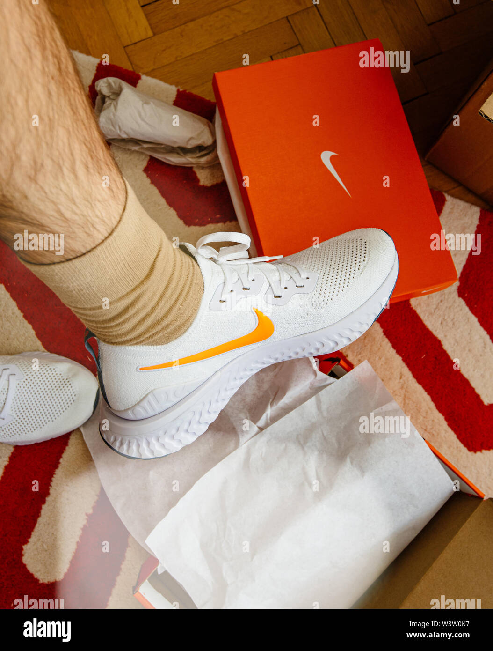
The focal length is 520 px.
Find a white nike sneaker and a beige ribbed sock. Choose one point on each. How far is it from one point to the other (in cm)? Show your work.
White nike sneaker: pixel (239, 332), depth ≈ 44.9 cm
Beige ribbed sock: pixel (129, 282), depth ≈ 35.0 cm
Difference in the image plane ≈ 8.1 cm
Depth difference = 44.9 - 35.0 = 9.9 cm
Distance = √(difference in the image plane² + depth difference²) = √(8.1² + 9.9²) = 12.8 cm
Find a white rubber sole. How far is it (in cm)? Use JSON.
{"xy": [229, 381], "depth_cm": 47.9}
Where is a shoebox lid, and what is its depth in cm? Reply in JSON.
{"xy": [347, 166], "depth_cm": 52.8}
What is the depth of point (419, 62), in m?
0.646
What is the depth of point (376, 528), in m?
0.444
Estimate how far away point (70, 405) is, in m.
0.543
